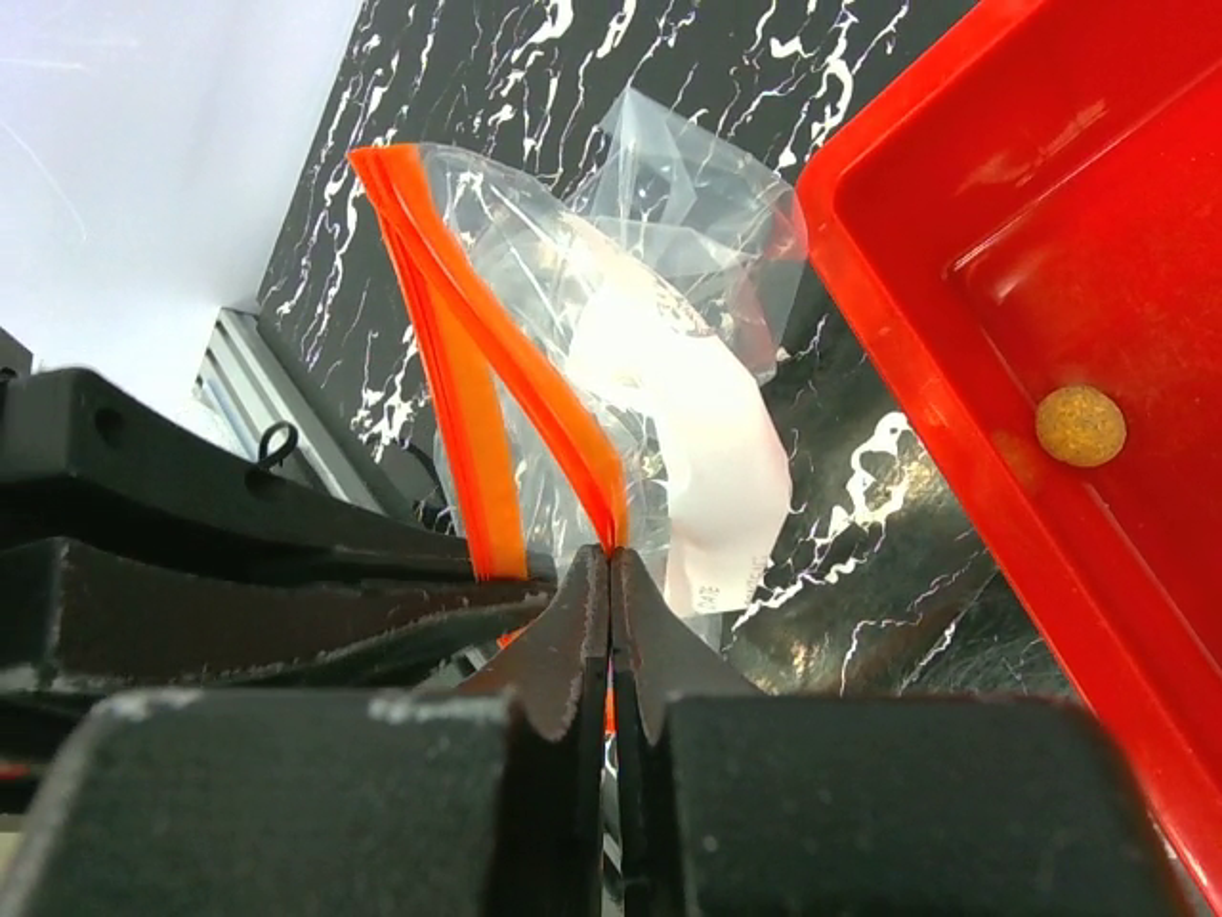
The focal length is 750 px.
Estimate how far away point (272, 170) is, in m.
0.626
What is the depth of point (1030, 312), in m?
0.238
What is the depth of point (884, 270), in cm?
20.6
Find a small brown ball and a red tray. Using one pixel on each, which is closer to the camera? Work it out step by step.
Small brown ball: pixel (1079, 421), depth ≈ 20.9 cm
Red tray: pixel (1016, 214), depth ≈ 24.2 cm
Depths: 20.9 < 24.2
Closer to the camera: small brown ball
